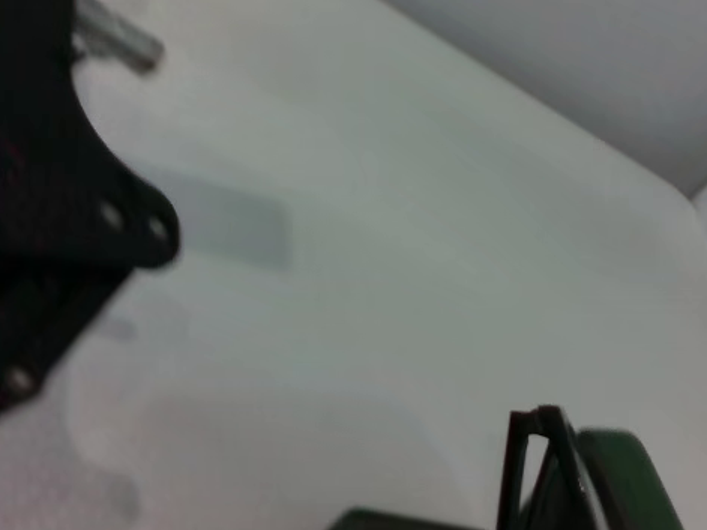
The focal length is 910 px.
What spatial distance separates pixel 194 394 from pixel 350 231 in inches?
5.81

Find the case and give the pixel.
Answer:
[644,514]

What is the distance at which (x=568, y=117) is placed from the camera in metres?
0.70

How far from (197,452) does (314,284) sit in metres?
0.11

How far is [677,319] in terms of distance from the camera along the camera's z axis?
594mm

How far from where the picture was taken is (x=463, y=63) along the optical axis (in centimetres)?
66.6

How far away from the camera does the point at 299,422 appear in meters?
0.32

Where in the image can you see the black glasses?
(547, 521)

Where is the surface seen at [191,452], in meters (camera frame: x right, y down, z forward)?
(-0.050, 0.059, 0.288)

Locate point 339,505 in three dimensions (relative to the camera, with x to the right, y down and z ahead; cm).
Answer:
(-0.4, 8.1, 30.9)

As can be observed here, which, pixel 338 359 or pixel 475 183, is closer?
pixel 338 359

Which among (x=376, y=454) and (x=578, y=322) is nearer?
(x=376, y=454)

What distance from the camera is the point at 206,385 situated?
31.1cm

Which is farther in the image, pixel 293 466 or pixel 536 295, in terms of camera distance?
pixel 536 295

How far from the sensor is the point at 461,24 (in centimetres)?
64.2

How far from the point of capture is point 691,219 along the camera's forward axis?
740 mm

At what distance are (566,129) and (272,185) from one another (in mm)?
358

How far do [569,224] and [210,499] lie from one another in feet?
1.24

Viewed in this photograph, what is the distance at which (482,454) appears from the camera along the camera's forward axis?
1.222 feet
